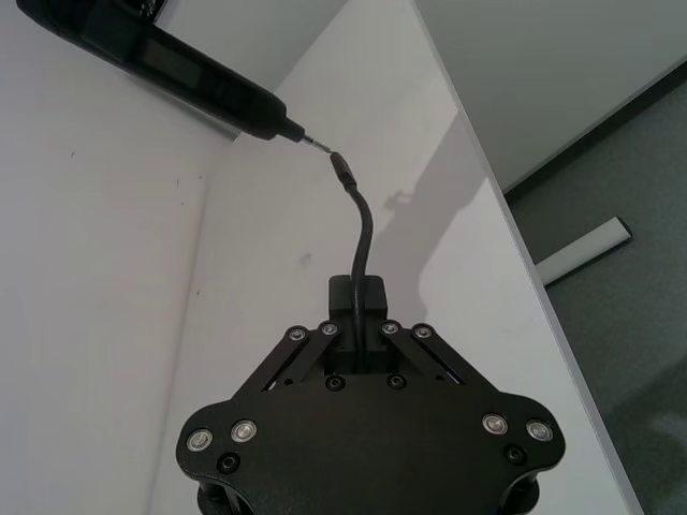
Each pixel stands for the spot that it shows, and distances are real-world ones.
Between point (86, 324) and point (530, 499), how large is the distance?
26.83 inches

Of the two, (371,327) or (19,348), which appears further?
(19,348)

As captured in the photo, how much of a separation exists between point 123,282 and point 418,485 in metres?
0.749

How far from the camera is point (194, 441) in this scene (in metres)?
0.107

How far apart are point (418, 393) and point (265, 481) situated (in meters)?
0.047

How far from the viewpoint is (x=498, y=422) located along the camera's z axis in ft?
0.364

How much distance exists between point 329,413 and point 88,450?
55.4 centimetres

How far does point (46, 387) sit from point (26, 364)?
0.129 ft

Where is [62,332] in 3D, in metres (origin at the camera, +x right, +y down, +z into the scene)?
(-0.397, 0.103, 0.594)

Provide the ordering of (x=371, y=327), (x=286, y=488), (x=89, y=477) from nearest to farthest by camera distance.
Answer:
(x=286, y=488) → (x=371, y=327) → (x=89, y=477)

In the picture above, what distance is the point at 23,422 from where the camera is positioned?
19.31 inches

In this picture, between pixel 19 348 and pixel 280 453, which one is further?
pixel 19 348

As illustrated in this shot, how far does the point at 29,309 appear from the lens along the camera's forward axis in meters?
0.578

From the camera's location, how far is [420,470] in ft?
0.329

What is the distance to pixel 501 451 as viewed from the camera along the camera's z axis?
0.333 ft

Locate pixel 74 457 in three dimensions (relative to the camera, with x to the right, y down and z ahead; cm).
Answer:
(-32.5, 24.1, 50.7)

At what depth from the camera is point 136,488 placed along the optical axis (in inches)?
21.14

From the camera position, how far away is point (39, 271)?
24.44 inches

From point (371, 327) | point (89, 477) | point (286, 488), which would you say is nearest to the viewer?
point (286, 488)

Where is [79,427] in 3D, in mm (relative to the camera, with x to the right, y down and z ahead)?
(-335, 215, 534)

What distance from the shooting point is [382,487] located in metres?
0.098

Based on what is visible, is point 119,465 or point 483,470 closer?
point 483,470

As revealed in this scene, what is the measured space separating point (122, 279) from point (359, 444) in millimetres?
738
